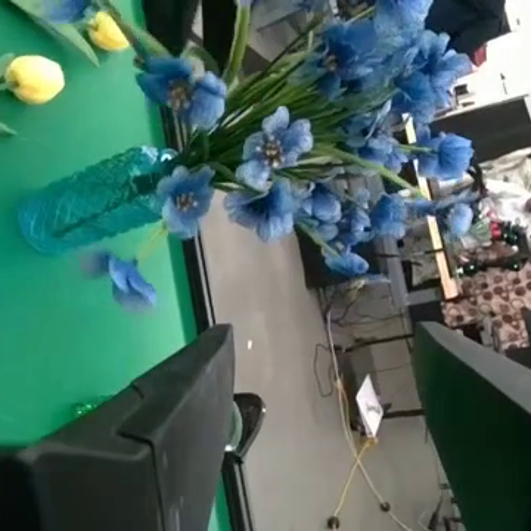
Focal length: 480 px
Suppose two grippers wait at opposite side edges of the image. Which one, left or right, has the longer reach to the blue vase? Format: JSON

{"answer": "right"}

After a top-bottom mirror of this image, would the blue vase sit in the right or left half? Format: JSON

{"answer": "left"}

